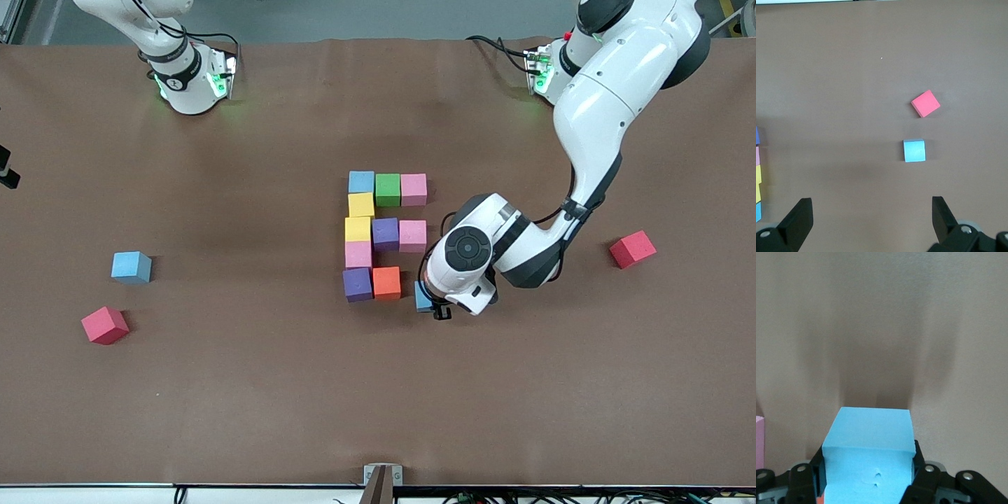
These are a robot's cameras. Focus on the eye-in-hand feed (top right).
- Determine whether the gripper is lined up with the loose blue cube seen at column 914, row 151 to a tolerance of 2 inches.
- No.
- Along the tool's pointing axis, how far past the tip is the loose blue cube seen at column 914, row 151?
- Roughly 16.9 inches.
